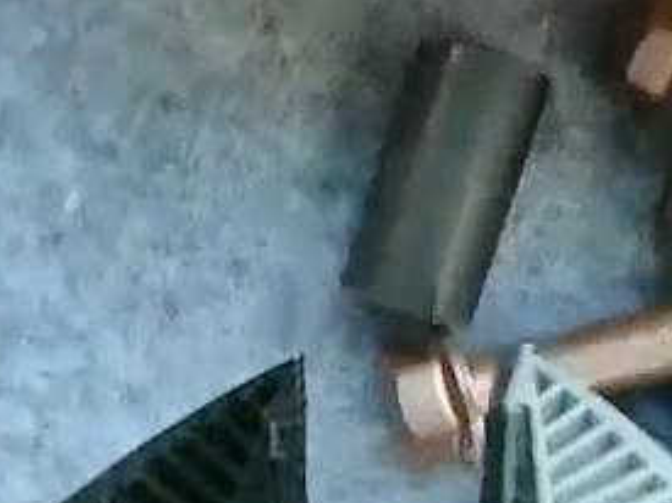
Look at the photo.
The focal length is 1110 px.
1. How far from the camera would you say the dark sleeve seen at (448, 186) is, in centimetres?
12.5 centimetres
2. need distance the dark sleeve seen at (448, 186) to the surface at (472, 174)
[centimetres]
0.3 centimetres
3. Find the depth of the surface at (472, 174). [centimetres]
12.6 centimetres
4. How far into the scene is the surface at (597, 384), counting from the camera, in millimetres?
133 millimetres
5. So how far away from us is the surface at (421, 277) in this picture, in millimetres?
125 millimetres
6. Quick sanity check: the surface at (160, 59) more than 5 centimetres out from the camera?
yes
